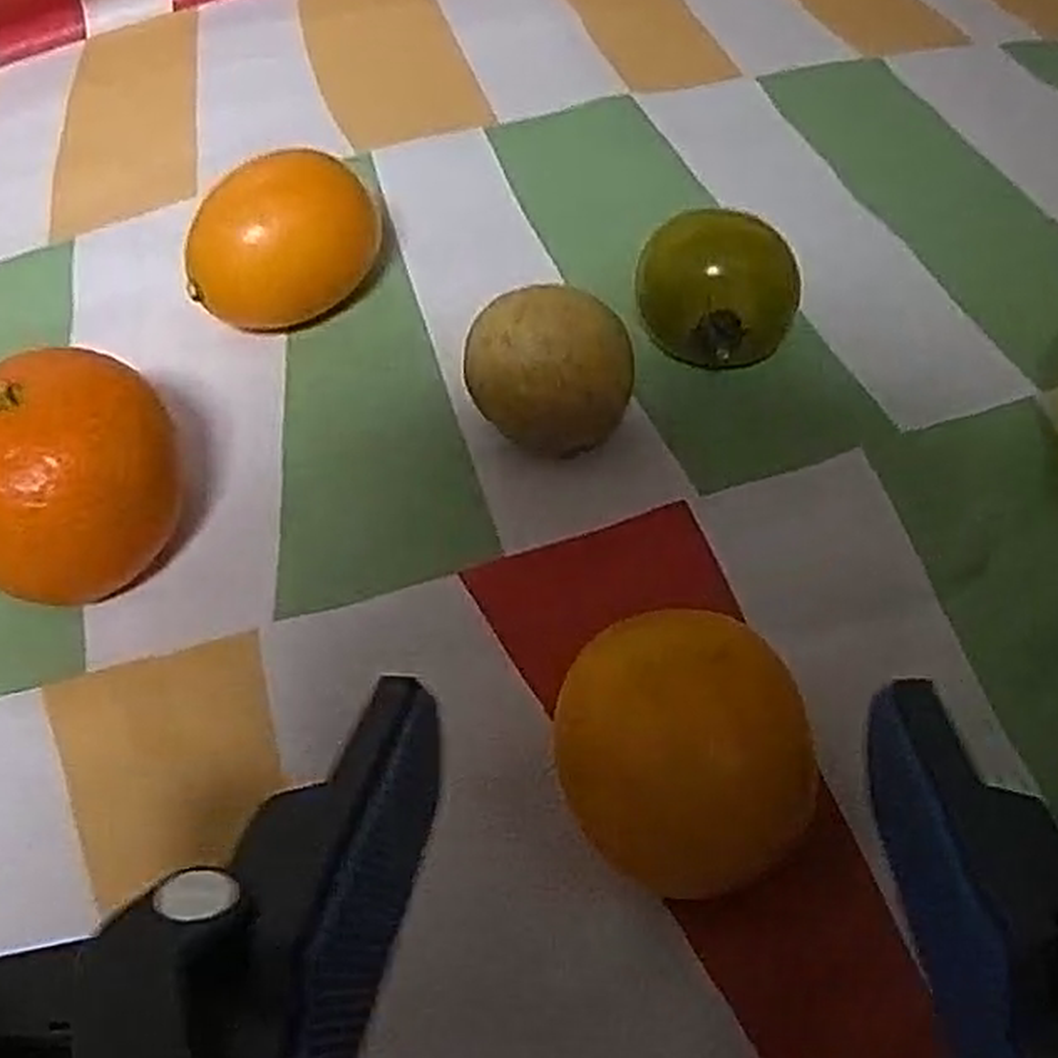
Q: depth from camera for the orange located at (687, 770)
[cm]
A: 11.1
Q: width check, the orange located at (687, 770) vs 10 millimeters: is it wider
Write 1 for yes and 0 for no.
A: 1
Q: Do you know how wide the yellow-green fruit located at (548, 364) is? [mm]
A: 27
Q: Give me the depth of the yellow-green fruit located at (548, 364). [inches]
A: 6.2
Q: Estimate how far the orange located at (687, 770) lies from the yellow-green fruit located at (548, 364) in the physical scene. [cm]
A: 6.9
